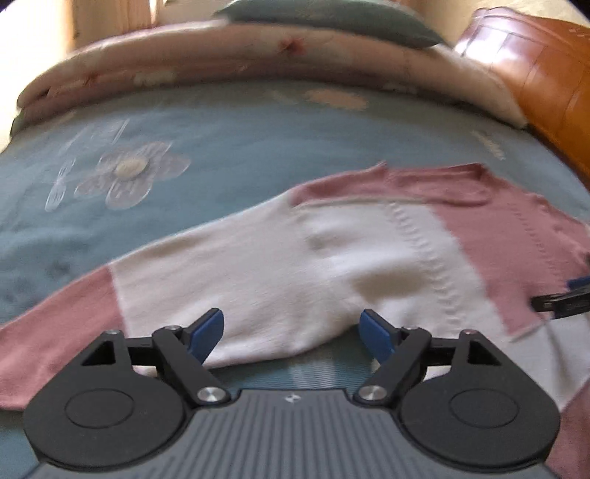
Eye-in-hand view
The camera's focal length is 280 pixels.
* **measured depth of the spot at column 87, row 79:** 21.8 in.
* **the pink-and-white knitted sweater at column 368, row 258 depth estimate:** 9.1 in.
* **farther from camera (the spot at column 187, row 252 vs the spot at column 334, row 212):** The spot at column 334, row 212.
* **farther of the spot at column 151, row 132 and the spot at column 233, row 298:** The spot at column 151, row 132.
